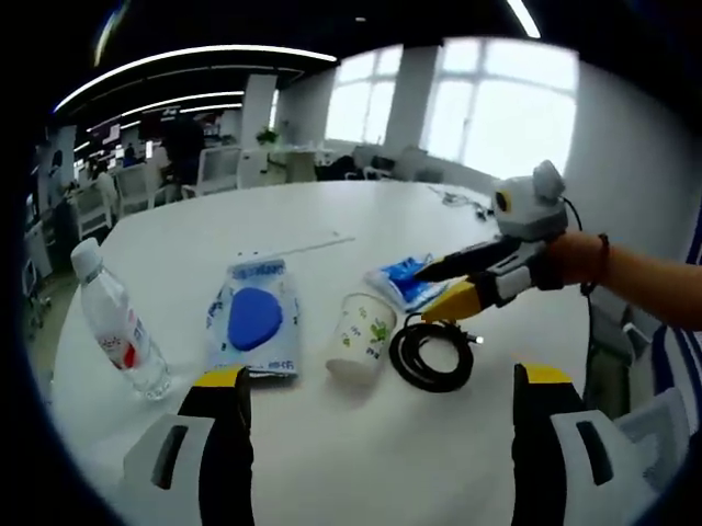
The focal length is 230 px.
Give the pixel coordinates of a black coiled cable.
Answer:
(431,357)

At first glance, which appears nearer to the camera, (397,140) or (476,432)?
(476,432)

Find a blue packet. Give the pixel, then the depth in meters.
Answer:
(405,279), 0.377 meters

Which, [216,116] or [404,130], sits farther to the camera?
[216,116]

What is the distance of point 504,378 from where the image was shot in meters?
0.254

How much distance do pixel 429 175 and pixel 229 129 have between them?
4822 millimetres

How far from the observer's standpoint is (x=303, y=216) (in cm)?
62.0

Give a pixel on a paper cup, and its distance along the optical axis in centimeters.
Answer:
(359, 333), 22.1 centimeters

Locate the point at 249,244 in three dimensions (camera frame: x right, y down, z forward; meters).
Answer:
(-0.265, -0.054, 0.443)

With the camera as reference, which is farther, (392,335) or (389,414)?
(392,335)

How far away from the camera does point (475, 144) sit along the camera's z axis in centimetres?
213.7

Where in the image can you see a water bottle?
(114, 331)

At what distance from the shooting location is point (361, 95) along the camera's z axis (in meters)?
3.055

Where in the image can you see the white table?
(329,438)

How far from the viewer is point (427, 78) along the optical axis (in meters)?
2.155

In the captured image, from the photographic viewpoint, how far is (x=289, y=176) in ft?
11.931

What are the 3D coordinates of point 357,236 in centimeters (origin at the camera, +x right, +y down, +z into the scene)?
(-4.1, -8.2, 55.5)

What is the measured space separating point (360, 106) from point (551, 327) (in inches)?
157.46

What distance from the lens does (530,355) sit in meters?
0.292

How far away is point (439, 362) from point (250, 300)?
10.50 inches

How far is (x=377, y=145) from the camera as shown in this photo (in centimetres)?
305.5

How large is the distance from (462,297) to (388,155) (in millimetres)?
3152
